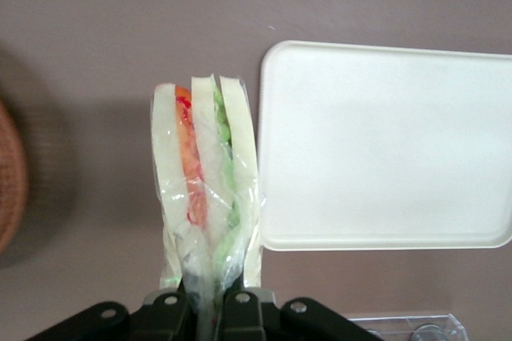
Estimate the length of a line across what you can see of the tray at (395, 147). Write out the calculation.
True size ≈ 27.5 cm
Edge pixels: (402, 48), (402, 249)
Size in pixels = 249 - 48 = 201 px
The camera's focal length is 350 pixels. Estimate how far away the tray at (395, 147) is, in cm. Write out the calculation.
Depth = focal length × true size / size in pixels = 350 × 27.5 / 201 = 47.9 cm
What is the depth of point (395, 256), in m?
0.498
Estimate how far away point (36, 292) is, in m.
0.453
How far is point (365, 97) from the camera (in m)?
0.432
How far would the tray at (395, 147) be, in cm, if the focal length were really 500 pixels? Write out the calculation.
Depth = focal length × true size / size in pixels = 500 × 27.5 / 201 = 68.4 cm
